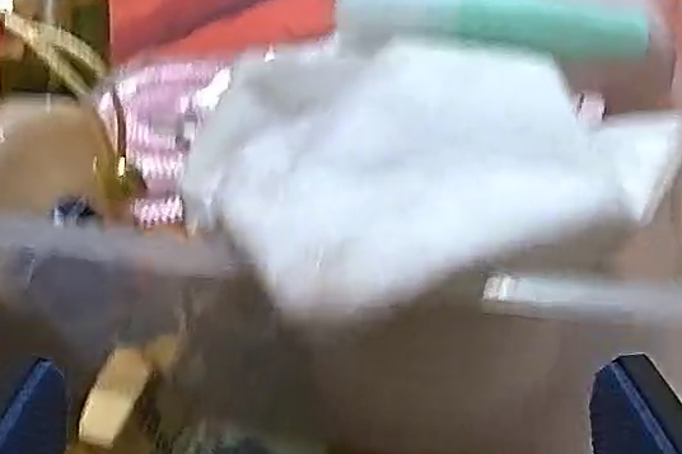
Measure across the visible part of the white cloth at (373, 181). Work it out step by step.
Real size ≈ 10.6 cm
Edges: (183, 193), (680, 163)
Apparent size = √((680 − 183)² + (193 − 163)²) = 498 px
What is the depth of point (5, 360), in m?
0.199
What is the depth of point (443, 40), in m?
0.166
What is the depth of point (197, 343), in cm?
15.5
